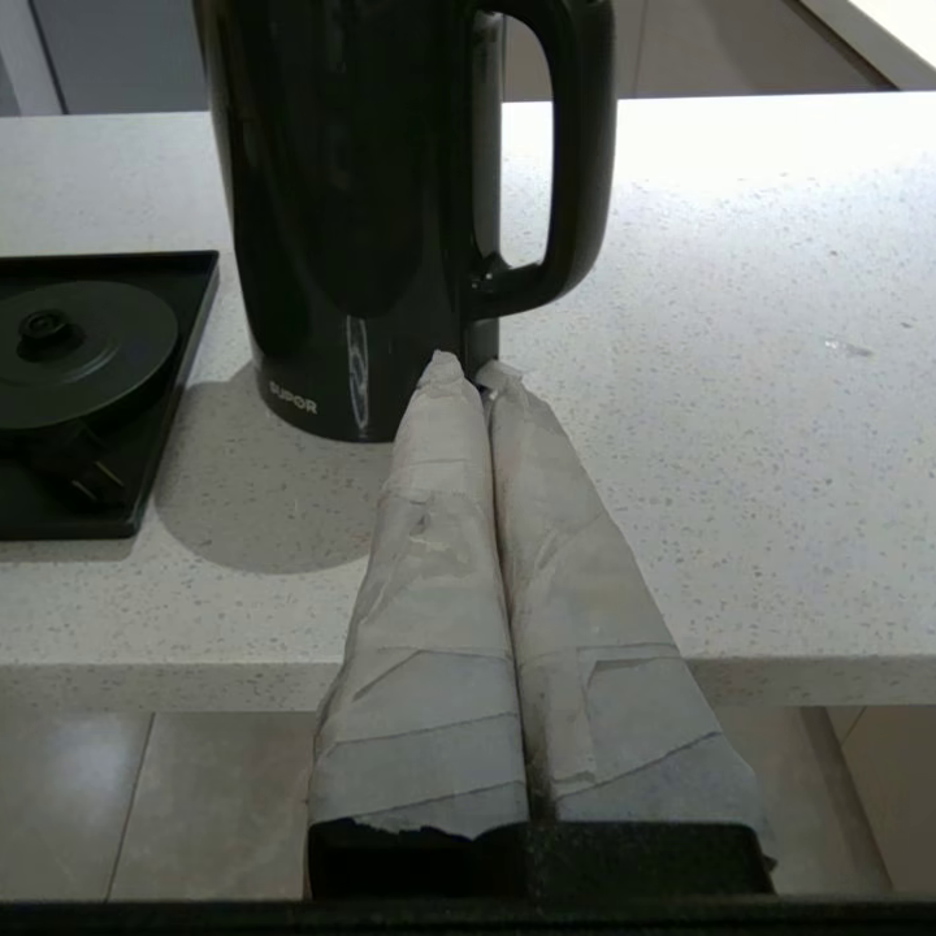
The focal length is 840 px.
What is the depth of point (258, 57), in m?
0.310
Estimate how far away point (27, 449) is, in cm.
41.9
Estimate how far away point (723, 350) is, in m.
0.475
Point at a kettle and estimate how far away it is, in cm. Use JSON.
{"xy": [346, 194], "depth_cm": 33.8}
